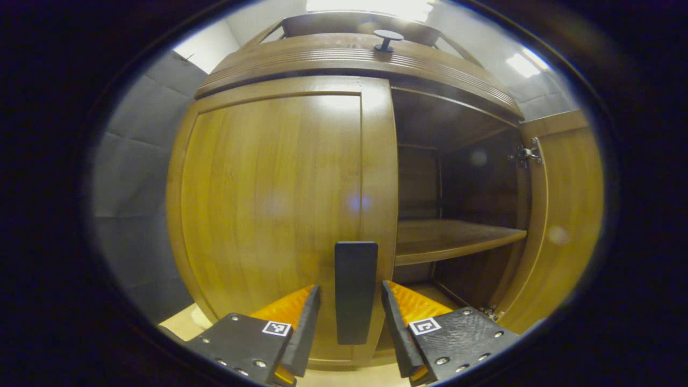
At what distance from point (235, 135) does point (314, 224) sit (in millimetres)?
115

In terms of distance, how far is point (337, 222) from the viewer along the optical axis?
12.6 cm

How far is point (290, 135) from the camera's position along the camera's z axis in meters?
0.127

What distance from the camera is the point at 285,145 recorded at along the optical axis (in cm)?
12.6

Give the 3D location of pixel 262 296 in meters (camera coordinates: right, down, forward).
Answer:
(-0.074, 0.105, 0.120)

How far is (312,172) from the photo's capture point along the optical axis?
0.127 m

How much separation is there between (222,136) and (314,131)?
92mm

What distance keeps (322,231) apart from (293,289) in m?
0.065

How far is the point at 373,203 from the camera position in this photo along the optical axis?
12.6cm

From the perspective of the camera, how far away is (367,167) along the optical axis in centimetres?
12.8

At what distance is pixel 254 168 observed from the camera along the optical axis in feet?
0.408

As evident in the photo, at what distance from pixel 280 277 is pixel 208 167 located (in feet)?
0.426

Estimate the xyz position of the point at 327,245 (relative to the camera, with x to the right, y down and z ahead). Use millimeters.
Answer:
(-12, 42, 125)

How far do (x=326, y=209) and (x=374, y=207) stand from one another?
0.036 metres

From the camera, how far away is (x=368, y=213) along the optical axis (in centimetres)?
12.6

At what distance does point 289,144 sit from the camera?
126 mm

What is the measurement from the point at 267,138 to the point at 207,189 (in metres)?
0.077

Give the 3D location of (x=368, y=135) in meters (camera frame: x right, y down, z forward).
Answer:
(0.020, -0.055, 0.129)
